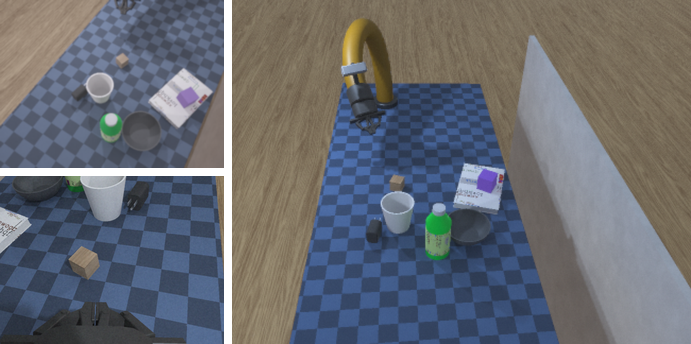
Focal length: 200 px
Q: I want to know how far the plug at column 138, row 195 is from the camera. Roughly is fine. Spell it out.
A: Thirty-nine centimetres
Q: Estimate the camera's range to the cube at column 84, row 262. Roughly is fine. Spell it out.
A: Thirty centimetres
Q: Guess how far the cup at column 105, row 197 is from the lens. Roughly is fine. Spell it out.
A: Thirty-five centimetres
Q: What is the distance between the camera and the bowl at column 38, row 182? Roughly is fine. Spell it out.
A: Fifty centimetres
